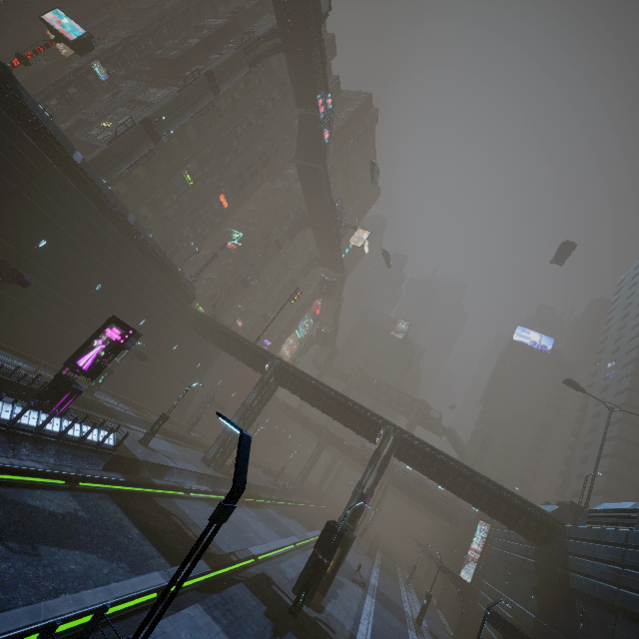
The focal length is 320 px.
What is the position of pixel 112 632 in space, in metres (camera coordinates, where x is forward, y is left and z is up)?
(9.05, 5.87, -8.87)

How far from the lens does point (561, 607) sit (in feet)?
62.0

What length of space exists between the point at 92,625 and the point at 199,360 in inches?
1517

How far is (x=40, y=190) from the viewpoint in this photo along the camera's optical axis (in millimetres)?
22297

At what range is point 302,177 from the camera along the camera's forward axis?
49.0 m

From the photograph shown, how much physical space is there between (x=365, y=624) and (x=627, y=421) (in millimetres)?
56048

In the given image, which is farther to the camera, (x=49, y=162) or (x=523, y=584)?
(x=523, y=584)

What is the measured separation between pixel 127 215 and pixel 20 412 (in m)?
20.6

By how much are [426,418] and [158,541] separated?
67508 millimetres

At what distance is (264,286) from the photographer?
67.1 m

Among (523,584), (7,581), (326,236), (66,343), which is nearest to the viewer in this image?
(7,581)

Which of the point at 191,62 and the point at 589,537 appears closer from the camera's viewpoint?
the point at 589,537

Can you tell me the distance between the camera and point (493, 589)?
93.1 ft

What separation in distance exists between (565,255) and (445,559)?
49077 millimetres

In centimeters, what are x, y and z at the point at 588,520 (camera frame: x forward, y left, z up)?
(2069, -1742, -1303)

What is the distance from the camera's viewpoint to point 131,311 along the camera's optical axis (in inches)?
1256

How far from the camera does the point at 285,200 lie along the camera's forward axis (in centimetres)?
6266

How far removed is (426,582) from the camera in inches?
2172

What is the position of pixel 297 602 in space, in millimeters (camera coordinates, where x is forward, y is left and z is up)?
(14477, 1018, -12825)

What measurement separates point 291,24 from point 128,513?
1802 inches

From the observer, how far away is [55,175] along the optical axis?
74.2 feet

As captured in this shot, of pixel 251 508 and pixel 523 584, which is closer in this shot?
pixel 523 584

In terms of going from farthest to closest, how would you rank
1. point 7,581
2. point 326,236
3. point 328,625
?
point 326,236 → point 328,625 → point 7,581
